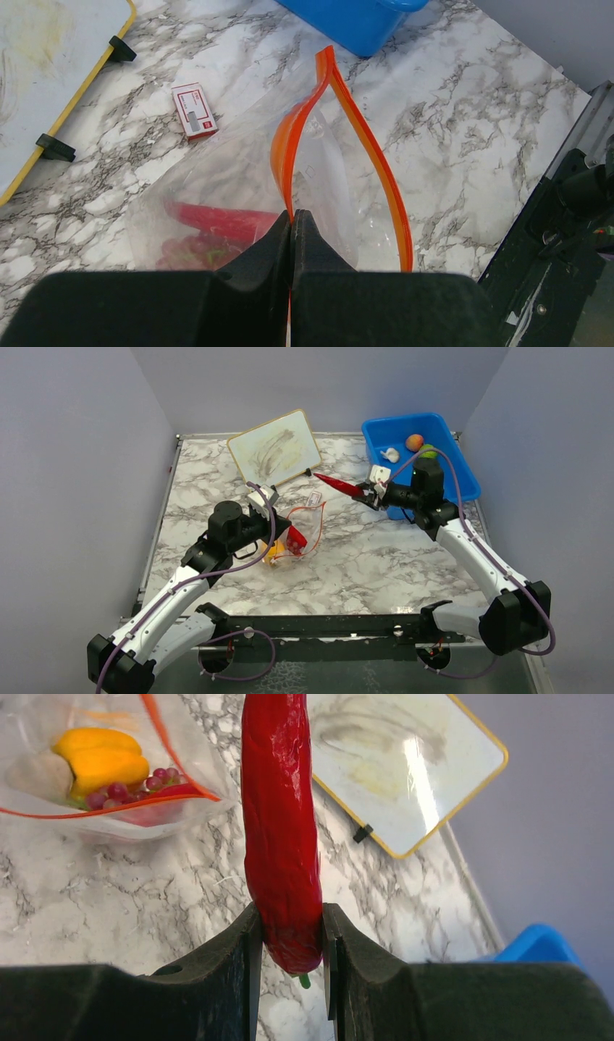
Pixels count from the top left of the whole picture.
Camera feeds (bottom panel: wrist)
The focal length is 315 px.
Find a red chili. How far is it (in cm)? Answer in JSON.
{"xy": [281, 817], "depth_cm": 10.9}
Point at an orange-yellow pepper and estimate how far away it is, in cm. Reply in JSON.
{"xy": [98, 759], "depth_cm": 31.3}
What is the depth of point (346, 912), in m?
0.43
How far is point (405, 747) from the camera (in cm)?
44.1
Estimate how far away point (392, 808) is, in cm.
45.6
